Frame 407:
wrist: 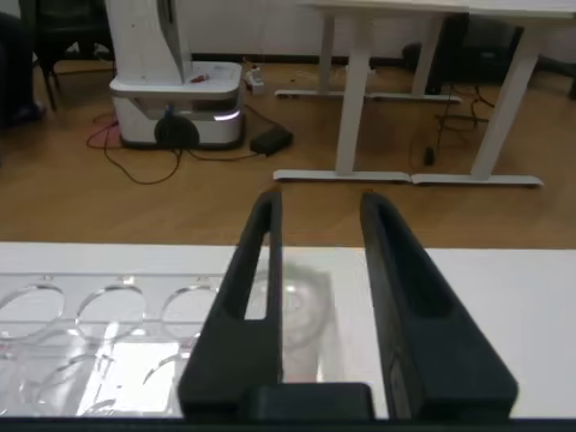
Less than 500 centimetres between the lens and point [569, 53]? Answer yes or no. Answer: Yes.
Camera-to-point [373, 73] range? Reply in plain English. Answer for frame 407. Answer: It's 284 centimetres away.
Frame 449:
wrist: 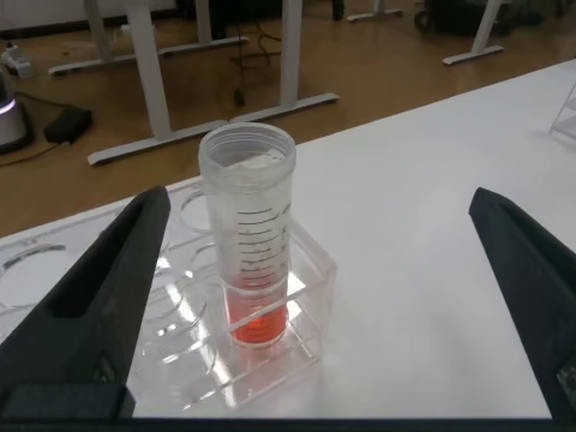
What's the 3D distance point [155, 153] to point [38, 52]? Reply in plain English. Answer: About 138 centimetres, straight-line.
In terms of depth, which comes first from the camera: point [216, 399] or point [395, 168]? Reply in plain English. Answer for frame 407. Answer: Going with point [216, 399].
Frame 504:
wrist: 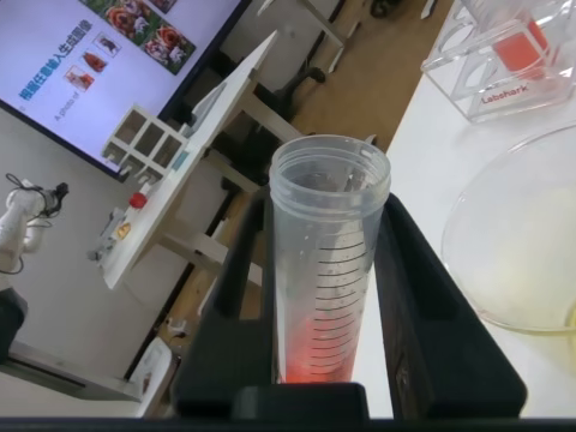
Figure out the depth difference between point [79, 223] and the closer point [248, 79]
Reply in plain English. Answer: About 127 centimetres further away.
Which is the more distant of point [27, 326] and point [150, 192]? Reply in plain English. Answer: Point [27, 326], I'd say.
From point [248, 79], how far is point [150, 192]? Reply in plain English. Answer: Somewhere around 73 centimetres.
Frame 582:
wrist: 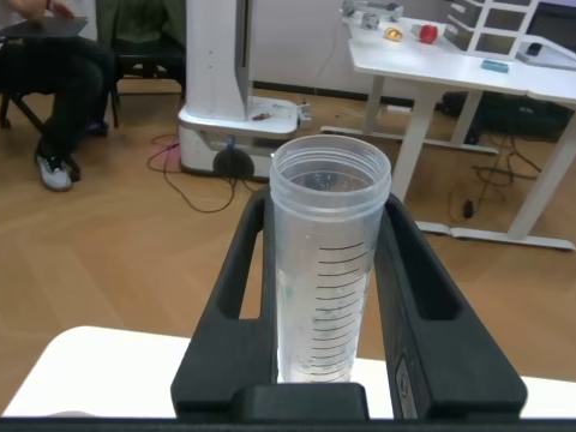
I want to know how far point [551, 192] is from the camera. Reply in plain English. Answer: I'd say 160 centimetres.
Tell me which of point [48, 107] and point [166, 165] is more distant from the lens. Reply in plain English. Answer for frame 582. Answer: It would be point [48, 107].
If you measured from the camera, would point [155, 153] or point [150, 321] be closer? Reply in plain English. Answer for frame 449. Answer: Point [150, 321].
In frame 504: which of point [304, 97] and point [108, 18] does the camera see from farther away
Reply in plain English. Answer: Point [304, 97], it's more distant.
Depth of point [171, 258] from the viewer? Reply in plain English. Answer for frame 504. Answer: Roughly 314 centimetres from the viewpoint.
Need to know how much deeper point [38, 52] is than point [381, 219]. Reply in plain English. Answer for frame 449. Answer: About 201 centimetres further away.
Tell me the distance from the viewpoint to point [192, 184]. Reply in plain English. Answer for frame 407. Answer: Point [192, 184] sits about 162 centimetres away.
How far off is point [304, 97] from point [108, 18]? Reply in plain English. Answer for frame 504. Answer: Looks like 156 centimetres.
